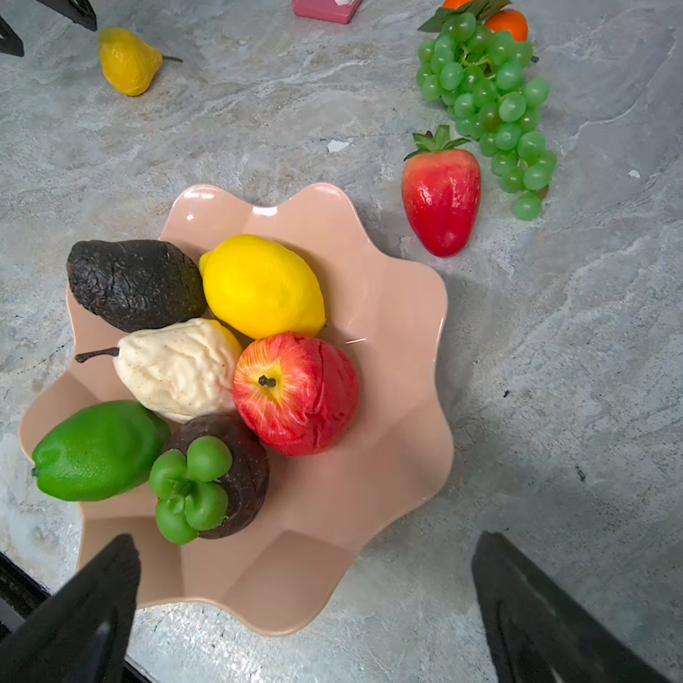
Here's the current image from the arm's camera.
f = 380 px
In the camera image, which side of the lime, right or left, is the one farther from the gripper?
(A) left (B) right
A
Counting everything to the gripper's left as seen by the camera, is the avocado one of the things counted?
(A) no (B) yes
B
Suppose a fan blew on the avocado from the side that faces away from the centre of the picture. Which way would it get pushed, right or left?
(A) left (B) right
B
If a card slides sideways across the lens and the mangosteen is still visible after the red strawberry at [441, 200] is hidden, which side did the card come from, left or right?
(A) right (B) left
A
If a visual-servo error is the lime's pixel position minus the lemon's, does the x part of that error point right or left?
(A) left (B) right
A
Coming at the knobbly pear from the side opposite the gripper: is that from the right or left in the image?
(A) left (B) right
A
